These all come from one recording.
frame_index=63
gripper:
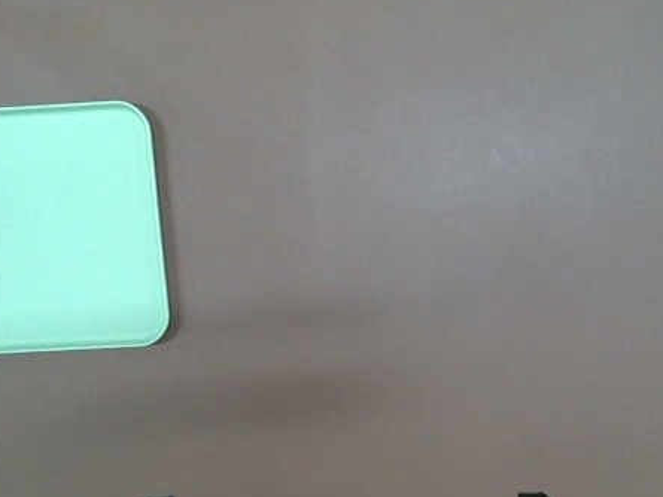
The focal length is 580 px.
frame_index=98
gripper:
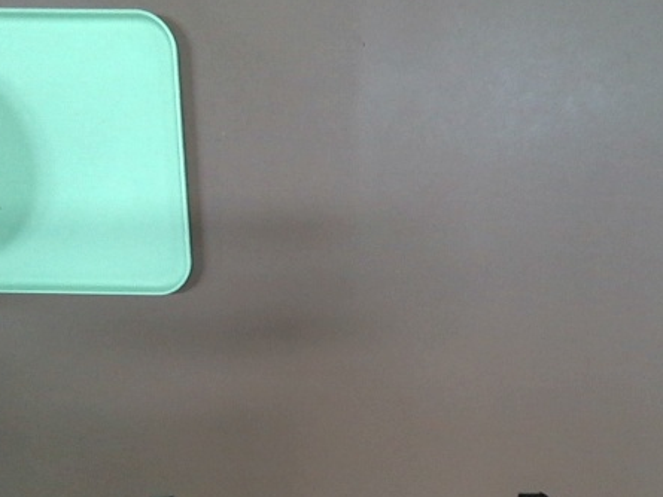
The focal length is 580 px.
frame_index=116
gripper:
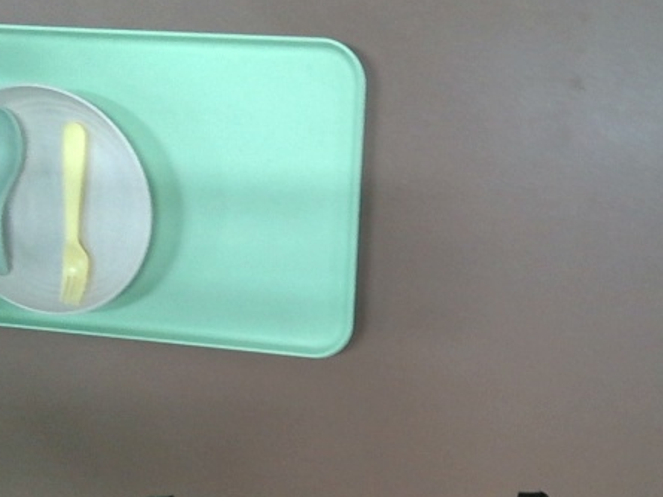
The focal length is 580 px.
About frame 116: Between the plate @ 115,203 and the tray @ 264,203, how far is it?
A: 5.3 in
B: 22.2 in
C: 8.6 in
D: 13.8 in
A
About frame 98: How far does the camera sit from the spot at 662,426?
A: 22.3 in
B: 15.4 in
A
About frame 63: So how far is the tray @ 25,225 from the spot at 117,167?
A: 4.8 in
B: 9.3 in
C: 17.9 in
A
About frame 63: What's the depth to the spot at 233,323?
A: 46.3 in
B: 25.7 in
B
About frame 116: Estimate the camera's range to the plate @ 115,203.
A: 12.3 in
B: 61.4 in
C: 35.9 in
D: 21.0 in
D
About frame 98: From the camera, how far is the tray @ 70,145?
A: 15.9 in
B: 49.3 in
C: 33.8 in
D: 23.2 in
D
